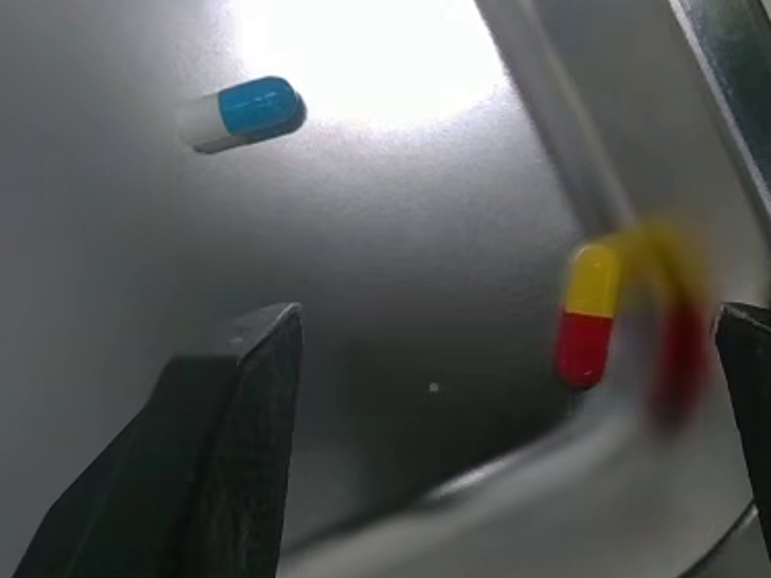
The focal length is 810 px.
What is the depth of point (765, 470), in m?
0.094
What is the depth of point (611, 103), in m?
0.120
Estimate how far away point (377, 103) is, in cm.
12.9
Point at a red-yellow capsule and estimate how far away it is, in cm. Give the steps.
Location: (589, 313)
Edges: (574, 387), (602, 246)
Span in the image = √((602 - 574)² + (387 - 246)²) = 144 px
True span ≈ 2.2 cm
Distance from the camera = focal length · true span / span in the image = 810 · 2.2 / 144 = 12.4 cm
